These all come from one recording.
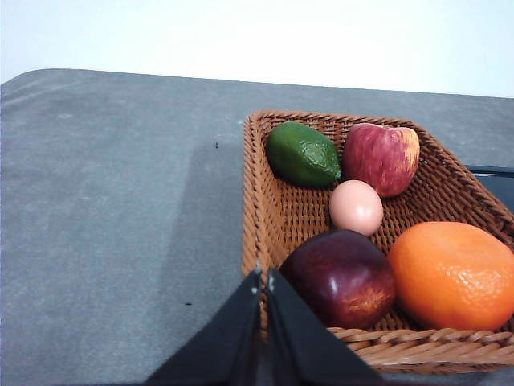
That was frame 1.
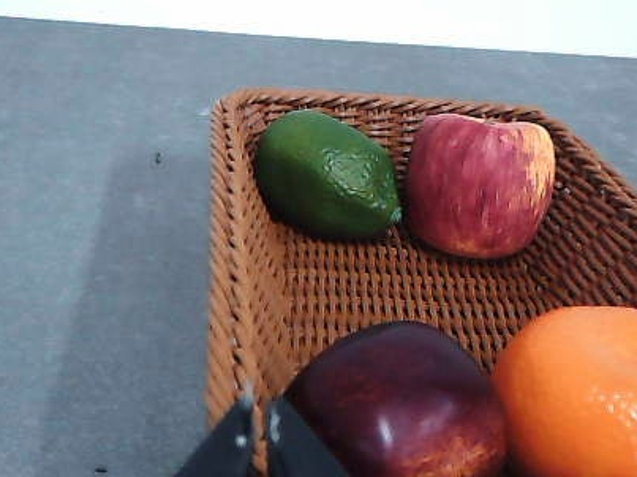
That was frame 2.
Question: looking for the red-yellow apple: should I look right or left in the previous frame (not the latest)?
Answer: right

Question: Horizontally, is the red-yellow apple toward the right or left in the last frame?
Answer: right

